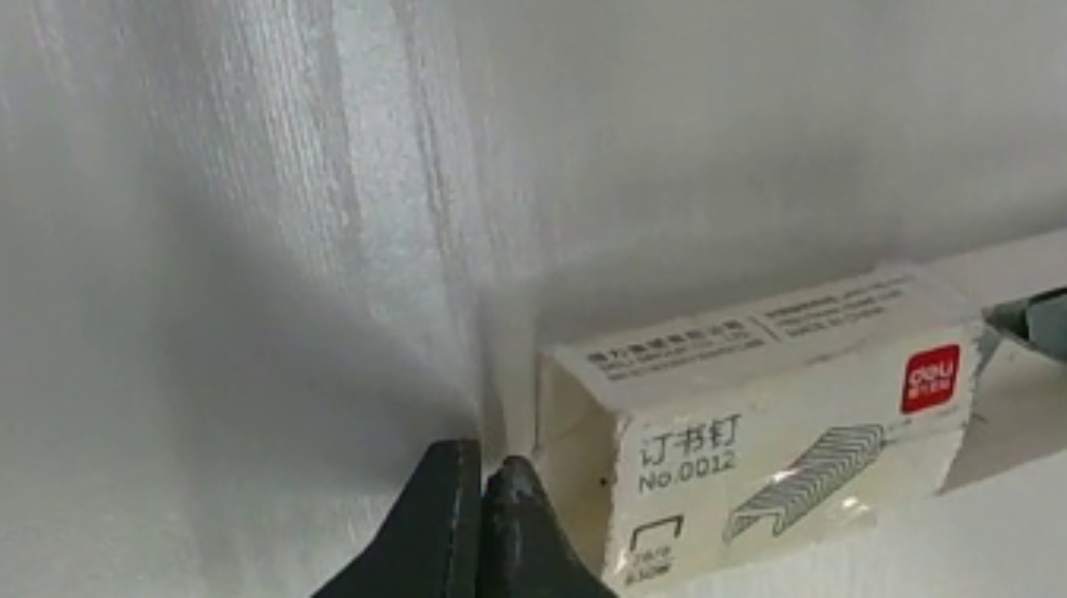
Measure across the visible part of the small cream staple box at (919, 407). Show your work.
True size ~ 3.0 cm
Edge pixels: (885, 267), (939, 488)
Size in pixels = sqrt((939 - 885)**2 + (488 - 267)**2) = 228 px
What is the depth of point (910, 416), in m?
0.15
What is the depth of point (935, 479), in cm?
16.1
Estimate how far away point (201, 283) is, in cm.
12.6
